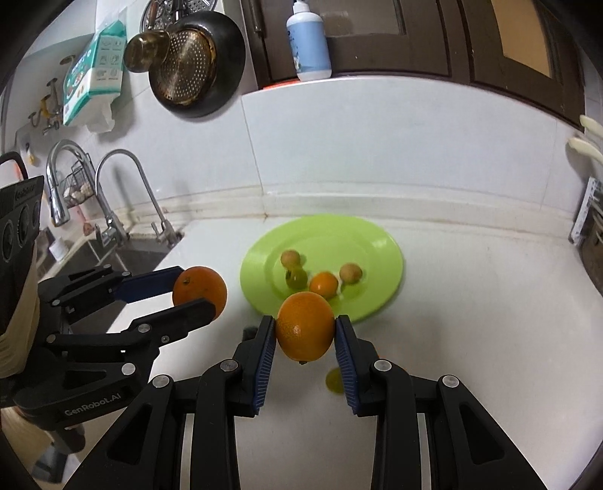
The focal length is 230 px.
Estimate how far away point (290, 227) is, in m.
0.371
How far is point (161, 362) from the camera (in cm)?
22.5
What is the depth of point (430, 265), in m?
0.285
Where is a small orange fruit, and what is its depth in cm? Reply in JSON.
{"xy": [304, 319], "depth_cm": 10.5}
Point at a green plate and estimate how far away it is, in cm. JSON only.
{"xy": [327, 242], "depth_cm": 34.6}
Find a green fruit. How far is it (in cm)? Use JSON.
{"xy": [296, 278], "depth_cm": 27.1}
